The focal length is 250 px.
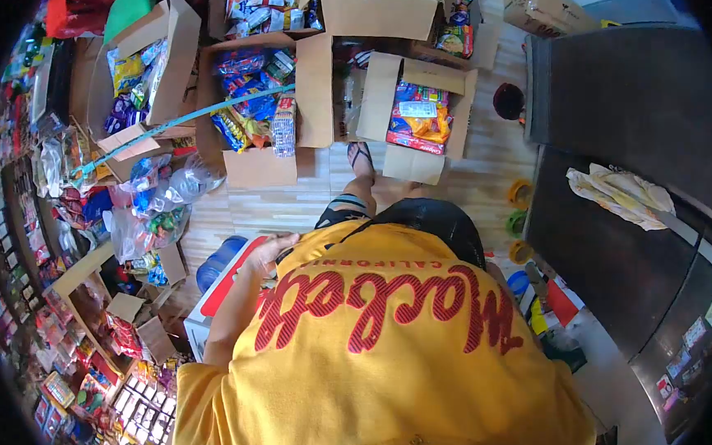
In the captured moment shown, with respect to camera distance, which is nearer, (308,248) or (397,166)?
(308,248)

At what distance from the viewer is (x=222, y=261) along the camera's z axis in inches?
47.92

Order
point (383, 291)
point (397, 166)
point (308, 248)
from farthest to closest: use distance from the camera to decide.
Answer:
point (397, 166)
point (308, 248)
point (383, 291)

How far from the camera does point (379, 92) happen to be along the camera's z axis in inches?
32.51

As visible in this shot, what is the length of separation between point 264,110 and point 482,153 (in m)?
1.02

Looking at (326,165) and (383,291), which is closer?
(383,291)

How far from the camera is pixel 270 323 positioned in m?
0.18

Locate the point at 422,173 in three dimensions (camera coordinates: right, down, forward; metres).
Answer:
(0.248, -0.182, 0.909)

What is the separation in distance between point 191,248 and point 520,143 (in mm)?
2057

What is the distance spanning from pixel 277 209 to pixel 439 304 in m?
1.24

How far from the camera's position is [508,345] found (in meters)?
0.15

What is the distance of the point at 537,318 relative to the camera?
1.19 metres

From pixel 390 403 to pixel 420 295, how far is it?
91 mm

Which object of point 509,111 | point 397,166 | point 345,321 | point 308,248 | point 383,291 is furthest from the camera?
point 509,111

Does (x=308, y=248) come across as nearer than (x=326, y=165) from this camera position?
Yes

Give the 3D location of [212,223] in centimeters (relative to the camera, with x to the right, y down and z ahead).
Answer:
(-83.5, 0.8, 129.8)

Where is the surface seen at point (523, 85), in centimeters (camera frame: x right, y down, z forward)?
(84.0, -68.8, 92.3)

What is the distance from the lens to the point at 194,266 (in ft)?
4.92

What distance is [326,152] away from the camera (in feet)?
3.81

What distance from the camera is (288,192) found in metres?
1.28

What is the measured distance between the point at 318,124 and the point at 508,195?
1048 mm

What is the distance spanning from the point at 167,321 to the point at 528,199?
2839 mm

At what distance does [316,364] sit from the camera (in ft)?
0.49
